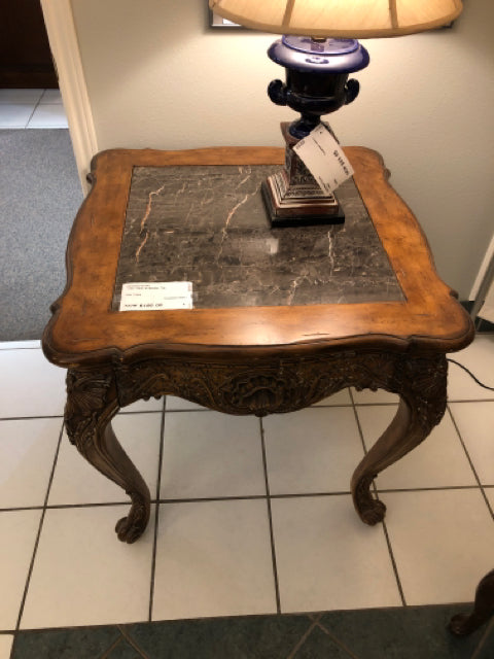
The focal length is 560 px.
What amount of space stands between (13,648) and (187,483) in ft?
1.87

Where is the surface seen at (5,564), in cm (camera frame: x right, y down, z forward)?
(-62, 61, 144)

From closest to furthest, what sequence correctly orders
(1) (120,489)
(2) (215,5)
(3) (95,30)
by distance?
(2) (215,5)
(3) (95,30)
(1) (120,489)

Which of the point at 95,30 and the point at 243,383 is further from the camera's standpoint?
the point at 95,30

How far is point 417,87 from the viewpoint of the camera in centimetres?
148

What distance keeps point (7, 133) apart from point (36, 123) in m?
0.19

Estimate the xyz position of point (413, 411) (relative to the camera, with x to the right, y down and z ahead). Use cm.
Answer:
(35, 17, 118)

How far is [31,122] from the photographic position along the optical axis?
10.7ft

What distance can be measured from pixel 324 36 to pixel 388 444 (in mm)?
884

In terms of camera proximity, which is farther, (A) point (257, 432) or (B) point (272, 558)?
(A) point (257, 432)

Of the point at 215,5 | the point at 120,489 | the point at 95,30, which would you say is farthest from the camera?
the point at 120,489

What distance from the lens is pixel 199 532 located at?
4.97 feet

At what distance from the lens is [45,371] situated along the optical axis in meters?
1.91

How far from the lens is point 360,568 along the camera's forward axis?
4.76 feet

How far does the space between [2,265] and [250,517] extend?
1526mm

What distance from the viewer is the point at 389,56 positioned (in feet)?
4.67

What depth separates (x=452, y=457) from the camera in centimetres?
168

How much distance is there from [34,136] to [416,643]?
119 inches

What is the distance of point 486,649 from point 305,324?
0.90 meters

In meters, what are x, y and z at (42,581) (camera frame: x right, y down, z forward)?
(-0.52, 0.64, 1.42)

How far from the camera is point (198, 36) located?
4.48 feet

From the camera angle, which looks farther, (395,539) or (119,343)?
(395,539)

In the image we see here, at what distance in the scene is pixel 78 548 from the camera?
1476 millimetres
